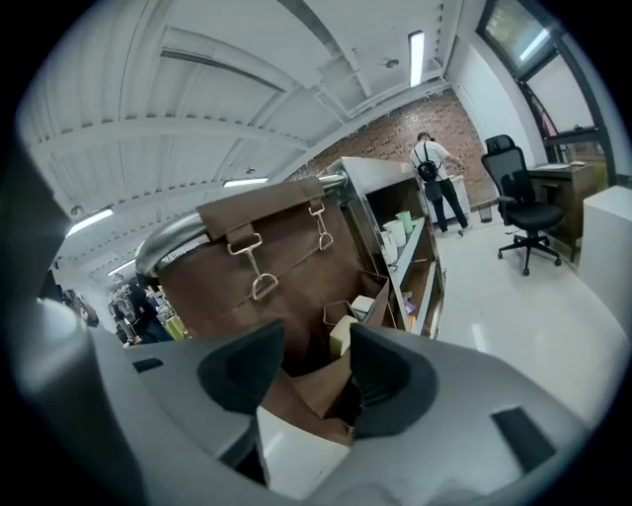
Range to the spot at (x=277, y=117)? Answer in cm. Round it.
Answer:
Around 203cm.
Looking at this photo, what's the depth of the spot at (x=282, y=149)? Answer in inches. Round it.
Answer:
124in from the camera.
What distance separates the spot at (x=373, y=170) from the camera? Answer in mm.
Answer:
Maybe 315mm.
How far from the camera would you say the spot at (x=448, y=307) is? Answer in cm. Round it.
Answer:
Its depth is about 88cm.
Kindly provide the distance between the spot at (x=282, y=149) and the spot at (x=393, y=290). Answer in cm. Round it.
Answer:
I get 393cm.
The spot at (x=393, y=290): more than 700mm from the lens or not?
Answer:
nope
